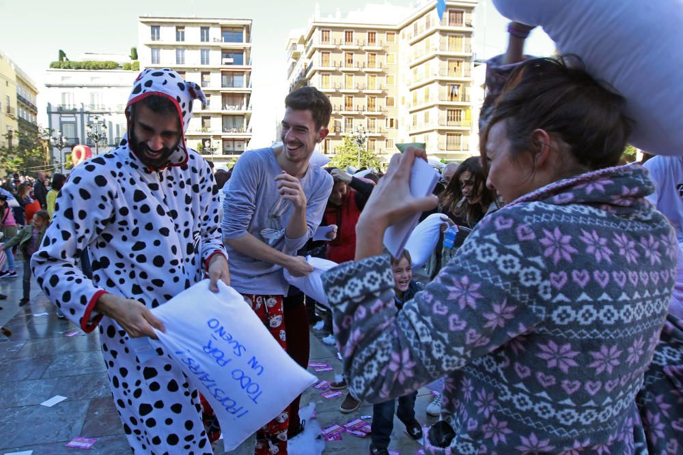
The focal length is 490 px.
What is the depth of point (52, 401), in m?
4.121
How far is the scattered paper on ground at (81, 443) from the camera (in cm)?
339.6
